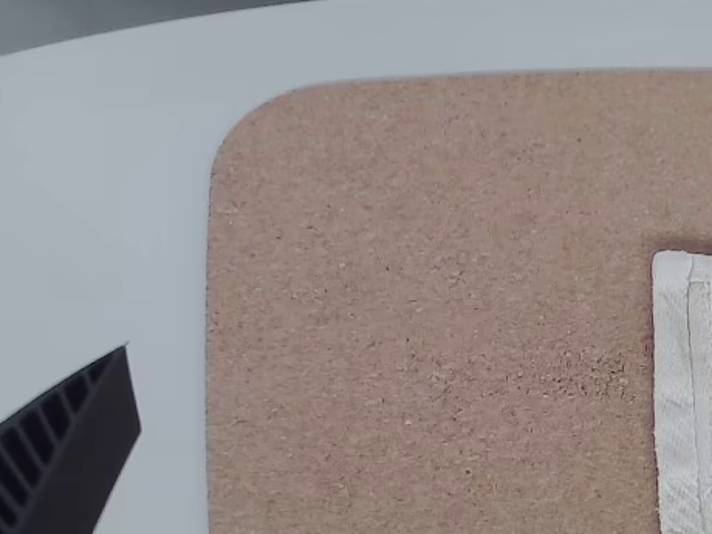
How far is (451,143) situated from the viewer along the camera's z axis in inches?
11.98

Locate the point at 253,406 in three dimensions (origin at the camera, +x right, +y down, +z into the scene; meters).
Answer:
(-0.034, 0.045, 0.274)

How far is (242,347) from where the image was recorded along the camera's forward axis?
0.282 meters

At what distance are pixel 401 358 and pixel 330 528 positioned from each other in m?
0.060

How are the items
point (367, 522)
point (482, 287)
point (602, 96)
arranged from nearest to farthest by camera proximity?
point (367, 522)
point (482, 287)
point (602, 96)

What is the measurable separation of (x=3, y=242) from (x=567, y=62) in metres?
0.232

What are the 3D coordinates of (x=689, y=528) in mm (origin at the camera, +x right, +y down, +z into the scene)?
(104, 83, 243)

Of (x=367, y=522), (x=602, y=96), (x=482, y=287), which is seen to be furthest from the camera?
(x=602, y=96)

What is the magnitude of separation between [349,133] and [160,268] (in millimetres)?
84

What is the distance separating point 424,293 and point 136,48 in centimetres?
16.3

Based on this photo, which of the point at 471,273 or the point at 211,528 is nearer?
the point at 211,528

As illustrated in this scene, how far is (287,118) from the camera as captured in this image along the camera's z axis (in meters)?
0.315

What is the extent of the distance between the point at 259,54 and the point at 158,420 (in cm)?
14.8

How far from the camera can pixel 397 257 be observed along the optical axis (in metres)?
0.289

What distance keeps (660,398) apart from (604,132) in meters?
0.101

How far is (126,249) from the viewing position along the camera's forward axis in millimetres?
301

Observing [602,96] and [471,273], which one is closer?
[471,273]

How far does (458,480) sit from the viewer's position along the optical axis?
10.15 inches

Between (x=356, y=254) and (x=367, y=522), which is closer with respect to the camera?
(x=367, y=522)

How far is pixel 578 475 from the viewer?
0.834 feet

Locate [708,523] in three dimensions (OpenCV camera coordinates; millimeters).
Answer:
(111, 82, 243)

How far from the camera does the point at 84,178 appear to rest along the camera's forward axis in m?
0.315

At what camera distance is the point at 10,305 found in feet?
0.977
